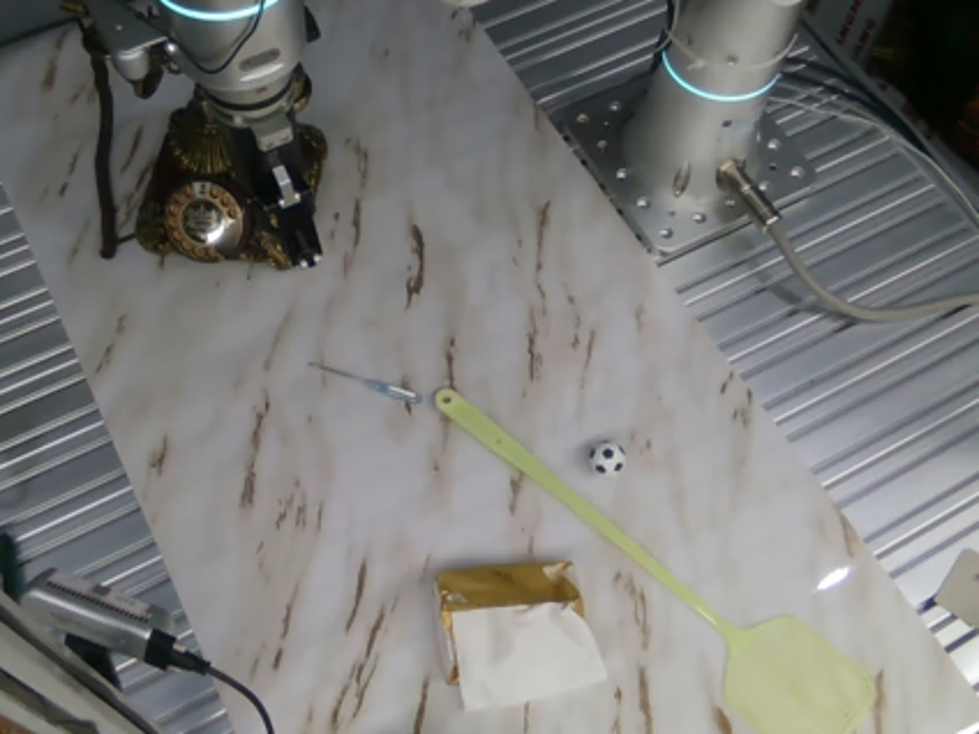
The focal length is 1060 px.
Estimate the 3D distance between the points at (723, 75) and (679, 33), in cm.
6.0
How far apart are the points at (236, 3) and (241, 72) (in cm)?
6.4
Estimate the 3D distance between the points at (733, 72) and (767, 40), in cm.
4.8
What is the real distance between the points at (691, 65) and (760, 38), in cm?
7.8
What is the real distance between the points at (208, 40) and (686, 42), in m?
0.53
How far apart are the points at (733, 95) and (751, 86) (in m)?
0.02
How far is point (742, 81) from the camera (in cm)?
106.4
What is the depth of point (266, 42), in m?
0.72
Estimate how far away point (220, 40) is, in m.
0.71
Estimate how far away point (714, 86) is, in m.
1.07
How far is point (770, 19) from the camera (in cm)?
99.0
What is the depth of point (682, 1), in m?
1.04
